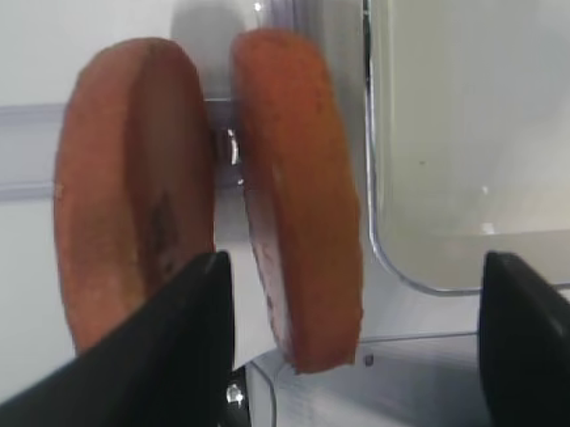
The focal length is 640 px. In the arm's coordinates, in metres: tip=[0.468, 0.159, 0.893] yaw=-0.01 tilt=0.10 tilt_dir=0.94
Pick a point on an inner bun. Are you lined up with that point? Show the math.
Inner bun: pixel (298, 195)
Spot straight below the gripper: (352, 236)
Error right in the picture ≈ -0.011 m
Error up in the picture ≈ 0.009 m
Picture right, in the arm's axes = (cos(yaw), sin(yaw)) = (cos(-0.01), sin(-0.01)) = (1.000, -0.010)
Picture up, in the arm's axes = (-sin(yaw), cos(yaw)) = (0.010, 1.000)
Move = error right × picture right + error up × picture up = -0.011 × (1.000, -0.010) + 0.009 × (0.010, 1.000) = (-0.011, 0.009) m
New position = tip + move = (0.468, 0.159) + (-0.011, 0.009) = (0.457, 0.168) m
Length of the move = √((-0.011)² + 0.009²) = 0.014 m
Lined up (within 0.02 m)? 0.014 < 0.02, so yes
